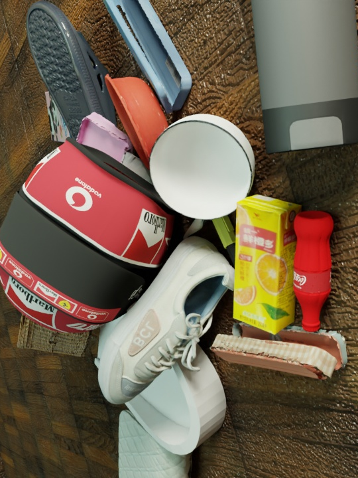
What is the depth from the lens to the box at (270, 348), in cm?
66.6
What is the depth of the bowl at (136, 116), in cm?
78.1
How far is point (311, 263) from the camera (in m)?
0.570
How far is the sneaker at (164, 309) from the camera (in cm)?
74.2
